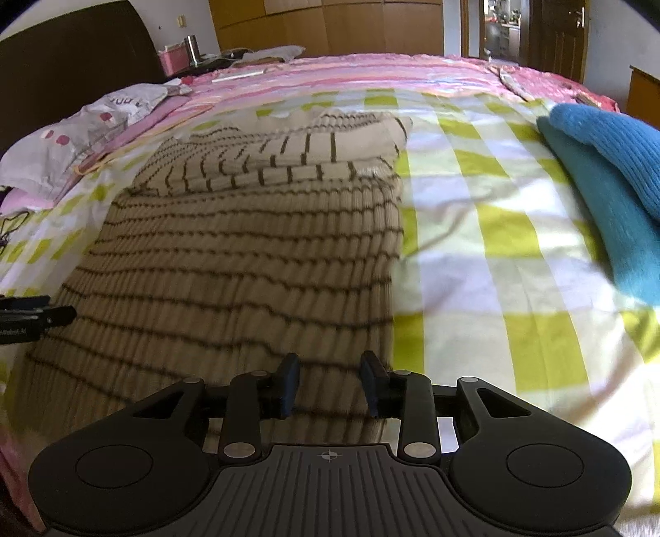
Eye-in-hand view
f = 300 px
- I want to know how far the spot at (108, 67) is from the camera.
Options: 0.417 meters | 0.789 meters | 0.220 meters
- 0.789 meters
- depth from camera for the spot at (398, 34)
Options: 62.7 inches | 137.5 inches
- 62.7 inches
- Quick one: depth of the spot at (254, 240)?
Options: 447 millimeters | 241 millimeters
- 241 millimeters
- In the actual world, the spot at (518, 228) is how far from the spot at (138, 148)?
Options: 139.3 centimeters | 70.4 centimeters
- 70.4 centimeters
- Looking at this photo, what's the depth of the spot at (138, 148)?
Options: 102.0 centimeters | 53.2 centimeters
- 53.2 centimeters
